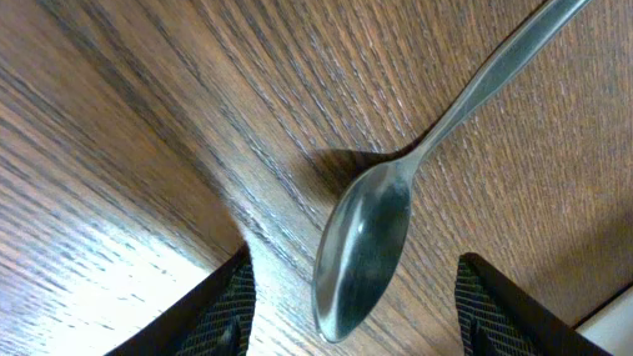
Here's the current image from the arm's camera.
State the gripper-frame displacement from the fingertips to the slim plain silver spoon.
right 2 mm / up 7 mm / forward 0 mm
